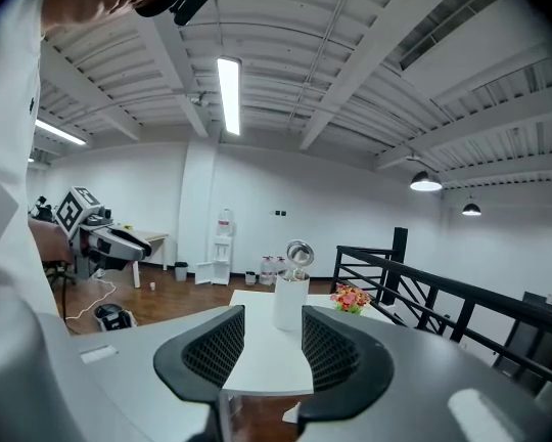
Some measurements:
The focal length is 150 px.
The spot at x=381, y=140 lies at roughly 270.4 cm from the camera.
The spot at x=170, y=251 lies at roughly 273.9 cm from the camera.
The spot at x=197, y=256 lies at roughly 266.1 cm from the camera.
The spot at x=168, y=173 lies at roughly 268.1 cm from the camera.
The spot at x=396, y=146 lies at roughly 270.7 cm from the camera.
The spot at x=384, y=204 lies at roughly 348.5 cm from the camera.
